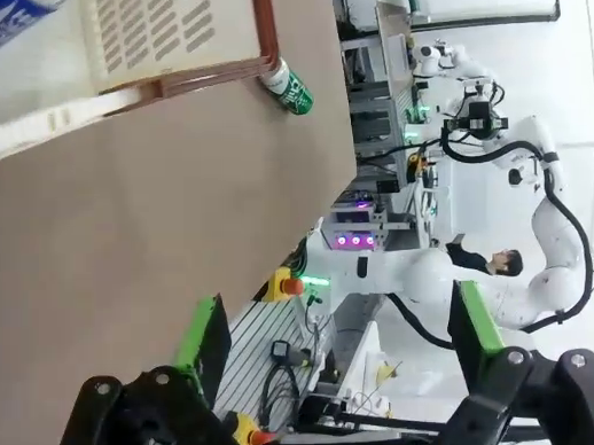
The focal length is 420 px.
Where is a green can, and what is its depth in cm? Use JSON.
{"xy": [282, 82], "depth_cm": 67.2}
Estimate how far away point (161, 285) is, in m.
0.456
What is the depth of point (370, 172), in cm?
298.1
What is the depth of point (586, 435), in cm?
7.2
